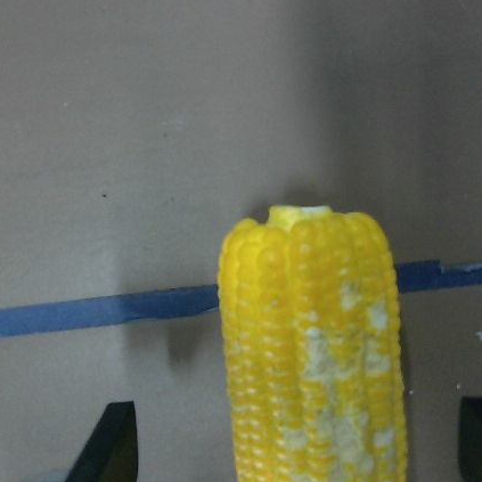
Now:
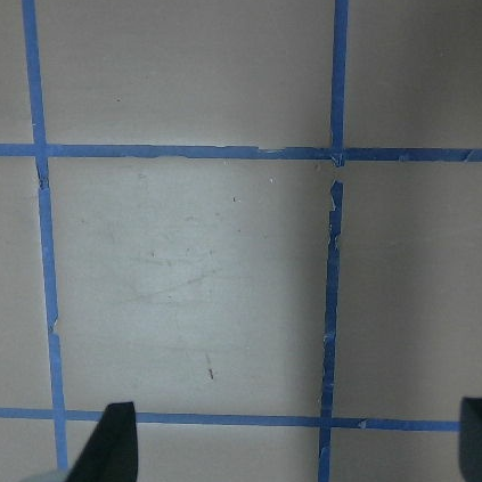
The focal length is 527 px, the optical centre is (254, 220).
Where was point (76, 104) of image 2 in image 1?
[10, 215]
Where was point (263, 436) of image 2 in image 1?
out of view
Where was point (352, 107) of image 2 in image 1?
out of view
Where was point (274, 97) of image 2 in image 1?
[465, 142]
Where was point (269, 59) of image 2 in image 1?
[445, 59]
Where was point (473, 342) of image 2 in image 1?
out of view
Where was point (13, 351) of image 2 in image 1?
out of view
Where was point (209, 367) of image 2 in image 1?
out of view
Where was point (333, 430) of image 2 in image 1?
out of view
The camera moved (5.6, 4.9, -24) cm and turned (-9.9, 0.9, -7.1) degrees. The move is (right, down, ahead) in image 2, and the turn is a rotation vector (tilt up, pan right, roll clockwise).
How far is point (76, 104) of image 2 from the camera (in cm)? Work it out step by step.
Match in image 1: (10, 215)
Lens distortion: small
With the camera's turn undone = (10, 215) rotated by (9.9, -0.9, 7.1) degrees = (3, 91)
Shift in x = 3 - 76 = -73 px
Pixels from centre = 3 - 254 = -251 px
Depth = (focal length * move right - pixels from centre * move ahead) / shift = (527 * 5.6 - (-251) * (-24)) / (-73) = (2951.2 - 6024) / (-73) = -3072.8 / (-73) = 42.1 cm
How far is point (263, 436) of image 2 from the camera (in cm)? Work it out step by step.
Match in image 1: out of view, so can't triangulate
Depth by eye ≈ 47.4 cm
